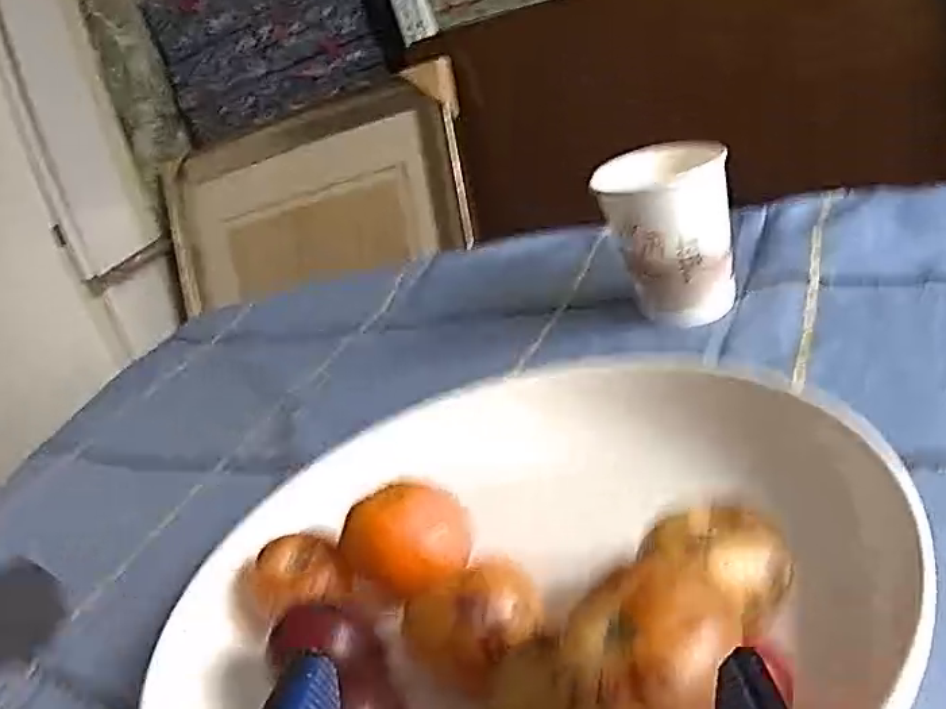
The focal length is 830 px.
Prompt: Looking at the picture, what's the actual width of the paper cup?
Response: ~6.1 cm

Prompt: Next: the white plate or the paper cup, which is closer to the camera?
Response: the white plate

